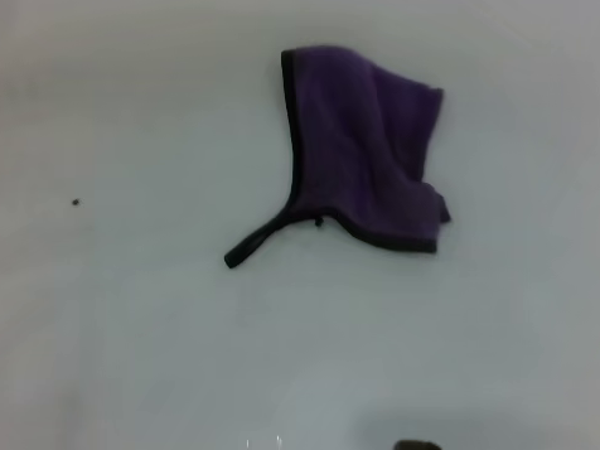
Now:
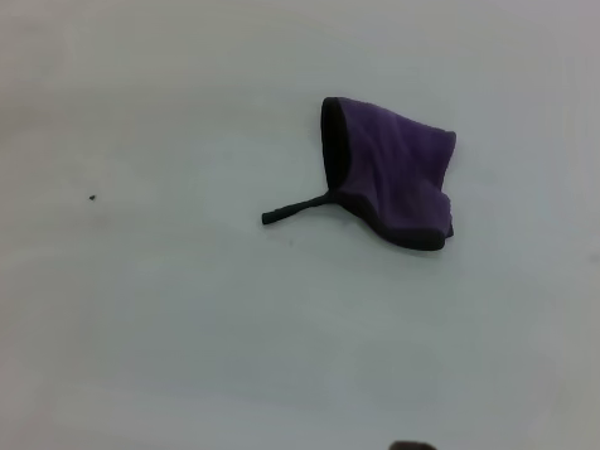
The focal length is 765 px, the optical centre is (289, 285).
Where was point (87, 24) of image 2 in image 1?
out of view
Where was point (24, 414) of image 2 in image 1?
out of view
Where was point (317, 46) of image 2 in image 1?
out of view
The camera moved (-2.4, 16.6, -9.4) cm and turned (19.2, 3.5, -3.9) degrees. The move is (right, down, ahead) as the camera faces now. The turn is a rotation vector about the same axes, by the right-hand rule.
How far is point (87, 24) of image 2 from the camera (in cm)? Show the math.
Match in image 1: out of view, so can't triangulate
Estimated depth ≈ 66.2 cm
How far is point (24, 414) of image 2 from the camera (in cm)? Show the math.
Match in image 1: out of view, so can't triangulate
Estimated depth ≈ 48.7 cm
